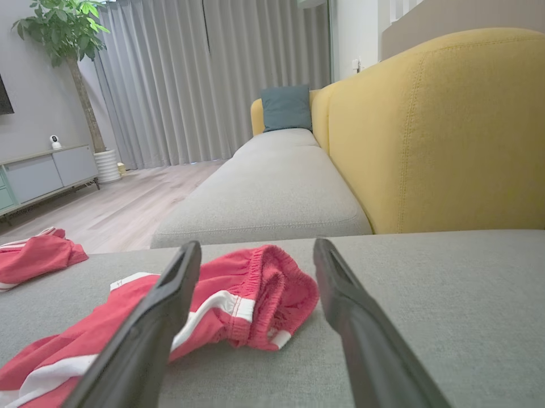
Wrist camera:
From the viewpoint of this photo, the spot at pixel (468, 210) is 0.547 meters away.
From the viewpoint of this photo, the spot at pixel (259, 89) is 3.625 meters away.
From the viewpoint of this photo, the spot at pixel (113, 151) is 3.314 meters away.
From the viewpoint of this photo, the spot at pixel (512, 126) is 0.498 meters away.
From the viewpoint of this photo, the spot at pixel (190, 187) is 2.528 meters away.
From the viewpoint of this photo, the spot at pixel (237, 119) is 3.753 meters away.
